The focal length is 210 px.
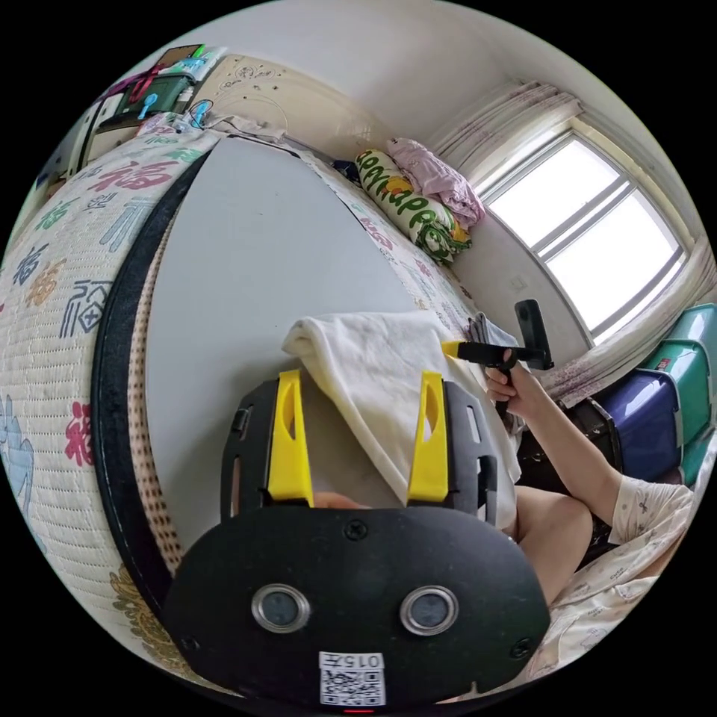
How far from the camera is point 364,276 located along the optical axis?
0.454 m

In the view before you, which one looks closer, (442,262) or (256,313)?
(256,313)

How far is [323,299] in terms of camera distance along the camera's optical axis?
326 mm

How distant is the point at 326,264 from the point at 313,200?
39.9cm

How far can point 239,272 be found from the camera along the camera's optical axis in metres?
0.246

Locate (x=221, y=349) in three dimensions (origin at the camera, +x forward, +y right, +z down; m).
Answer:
(0.187, -0.145, -0.018)

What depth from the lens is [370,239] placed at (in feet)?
2.106

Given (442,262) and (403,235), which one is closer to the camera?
(403,235)

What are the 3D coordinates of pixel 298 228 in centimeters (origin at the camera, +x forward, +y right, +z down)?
(40.2, -14.5, -31.0)

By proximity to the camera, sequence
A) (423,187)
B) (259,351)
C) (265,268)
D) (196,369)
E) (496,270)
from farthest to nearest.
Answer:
(496,270)
(423,187)
(265,268)
(259,351)
(196,369)

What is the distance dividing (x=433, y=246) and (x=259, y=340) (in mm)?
1655

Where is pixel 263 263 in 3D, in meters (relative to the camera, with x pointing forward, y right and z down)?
(0.283, -0.155, -0.161)

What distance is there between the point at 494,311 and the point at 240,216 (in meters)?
1.860

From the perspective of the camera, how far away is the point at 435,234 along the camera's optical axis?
132.8cm

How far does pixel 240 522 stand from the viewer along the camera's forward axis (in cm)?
4.5

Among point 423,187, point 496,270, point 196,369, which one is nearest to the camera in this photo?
point 196,369

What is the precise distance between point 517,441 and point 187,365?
1076 mm

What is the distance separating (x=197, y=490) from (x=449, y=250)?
2.005 metres

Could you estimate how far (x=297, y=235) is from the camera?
1.260 feet

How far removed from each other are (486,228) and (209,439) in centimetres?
220.4

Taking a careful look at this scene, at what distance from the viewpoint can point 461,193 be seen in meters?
1.124

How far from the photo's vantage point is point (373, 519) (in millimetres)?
49

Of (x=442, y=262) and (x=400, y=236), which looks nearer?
(x=400, y=236)
